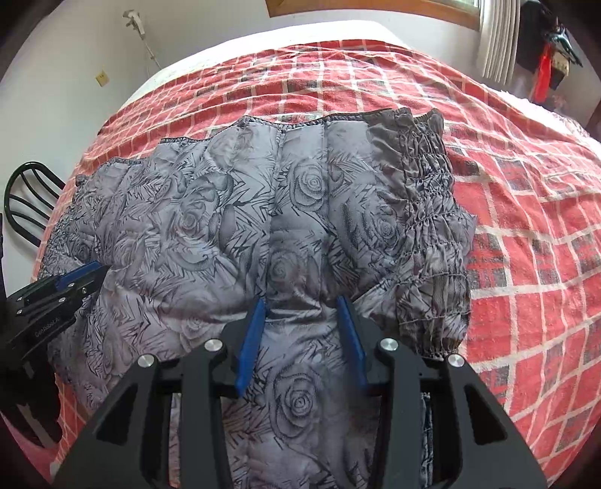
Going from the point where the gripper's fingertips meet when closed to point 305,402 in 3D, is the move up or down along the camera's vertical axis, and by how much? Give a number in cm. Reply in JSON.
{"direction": "down", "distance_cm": 3.6}

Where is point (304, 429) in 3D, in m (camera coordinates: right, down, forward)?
(0.002, 0.085, 0.083)

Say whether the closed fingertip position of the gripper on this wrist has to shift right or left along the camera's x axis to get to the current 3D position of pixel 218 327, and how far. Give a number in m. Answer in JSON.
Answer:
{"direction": "left", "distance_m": 0.045}

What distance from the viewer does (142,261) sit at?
12.2 centimetres

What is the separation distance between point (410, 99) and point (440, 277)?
9.66 inches

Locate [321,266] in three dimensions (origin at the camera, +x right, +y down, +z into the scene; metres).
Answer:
(0.011, 0.010, 0.123)

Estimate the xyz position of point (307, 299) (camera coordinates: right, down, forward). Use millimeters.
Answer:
(3, 27, 117)

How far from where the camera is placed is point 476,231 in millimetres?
141

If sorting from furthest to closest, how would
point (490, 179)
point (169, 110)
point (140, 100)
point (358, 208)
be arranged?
point (140, 100)
point (169, 110)
point (490, 179)
point (358, 208)

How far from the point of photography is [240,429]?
0.086 metres

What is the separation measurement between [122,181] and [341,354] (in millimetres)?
276

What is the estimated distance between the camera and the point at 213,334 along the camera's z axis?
109mm

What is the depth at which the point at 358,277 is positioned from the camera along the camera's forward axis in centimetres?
11.8

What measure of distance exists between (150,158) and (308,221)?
7.09 inches

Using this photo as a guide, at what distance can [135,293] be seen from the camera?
0.369 ft

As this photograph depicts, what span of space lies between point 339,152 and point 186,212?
0.355 feet

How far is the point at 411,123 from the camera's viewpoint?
5.25 inches

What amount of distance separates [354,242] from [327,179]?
0.044m

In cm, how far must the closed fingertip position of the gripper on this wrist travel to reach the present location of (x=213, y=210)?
8.2

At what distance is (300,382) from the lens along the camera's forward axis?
0.095m

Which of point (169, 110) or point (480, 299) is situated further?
point (169, 110)

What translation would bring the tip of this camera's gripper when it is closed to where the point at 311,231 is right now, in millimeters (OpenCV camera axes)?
(5, -45, 0)

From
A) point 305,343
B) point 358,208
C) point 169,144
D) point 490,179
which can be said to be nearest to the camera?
point 305,343

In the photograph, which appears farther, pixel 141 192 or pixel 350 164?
pixel 141 192

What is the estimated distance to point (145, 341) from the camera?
10.2 centimetres

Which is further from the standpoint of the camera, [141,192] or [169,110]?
[169,110]

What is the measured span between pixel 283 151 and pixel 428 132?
0.107 m
